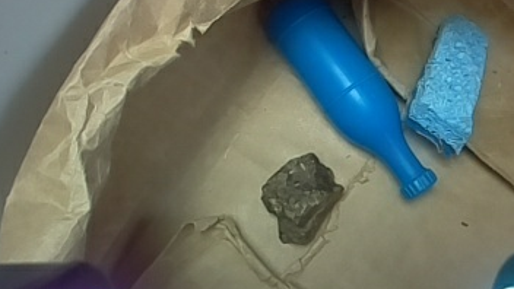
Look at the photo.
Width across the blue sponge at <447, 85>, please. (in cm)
2.9 centimeters
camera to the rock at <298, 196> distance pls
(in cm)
20.8 centimeters
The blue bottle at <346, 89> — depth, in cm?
22.1 centimeters
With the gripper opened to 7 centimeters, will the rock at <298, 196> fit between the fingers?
Yes
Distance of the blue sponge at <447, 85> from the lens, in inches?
8.8 inches
